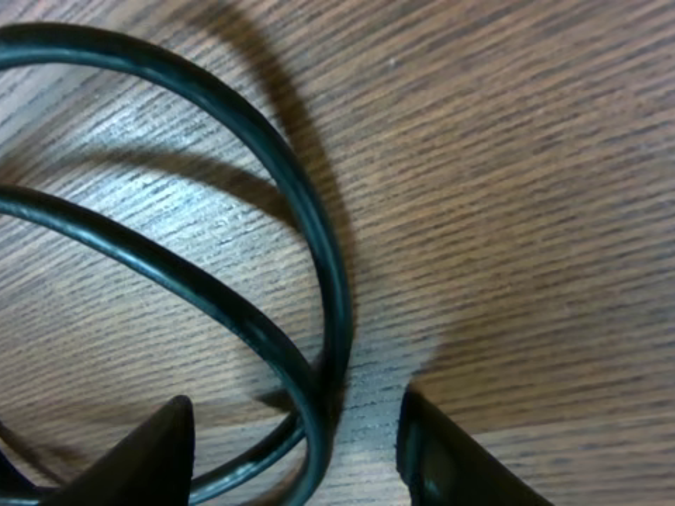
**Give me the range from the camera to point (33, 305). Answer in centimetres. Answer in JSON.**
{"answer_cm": 11.7}

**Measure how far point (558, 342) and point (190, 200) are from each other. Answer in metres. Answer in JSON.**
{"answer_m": 0.077}

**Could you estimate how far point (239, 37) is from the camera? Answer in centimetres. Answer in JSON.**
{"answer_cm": 8.1}

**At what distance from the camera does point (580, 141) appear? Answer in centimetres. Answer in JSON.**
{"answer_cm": 7.4}

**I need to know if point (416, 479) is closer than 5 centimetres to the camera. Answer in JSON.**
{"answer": false}

